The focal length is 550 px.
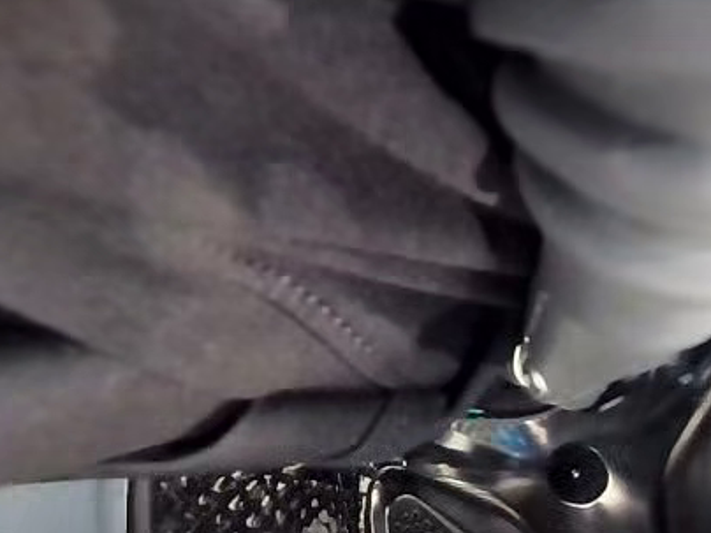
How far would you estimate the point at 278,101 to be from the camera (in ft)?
0.22

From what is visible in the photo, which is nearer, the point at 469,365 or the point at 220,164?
the point at 220,164

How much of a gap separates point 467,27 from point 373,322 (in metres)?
0.04

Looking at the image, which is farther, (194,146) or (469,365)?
(469,365)

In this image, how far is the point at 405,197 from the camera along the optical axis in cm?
7.3

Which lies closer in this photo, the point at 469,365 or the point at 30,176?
the point at 30,176

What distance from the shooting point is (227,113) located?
0.07 m

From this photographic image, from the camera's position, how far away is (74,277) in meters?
0.07

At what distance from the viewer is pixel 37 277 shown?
0.07 m

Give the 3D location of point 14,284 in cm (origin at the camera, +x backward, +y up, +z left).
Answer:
(-7.0, -0.2, 4.0)

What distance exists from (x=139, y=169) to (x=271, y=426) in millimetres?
37

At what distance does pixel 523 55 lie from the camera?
2.74 inches

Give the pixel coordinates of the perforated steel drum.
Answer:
(636,532)

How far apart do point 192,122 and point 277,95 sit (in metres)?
0.01

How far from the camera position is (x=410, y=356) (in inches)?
3.35

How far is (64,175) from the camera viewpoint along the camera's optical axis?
0.218 ft

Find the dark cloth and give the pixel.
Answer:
(108, 178)

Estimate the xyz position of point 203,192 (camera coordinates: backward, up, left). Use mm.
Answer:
(-70, 9, 18)
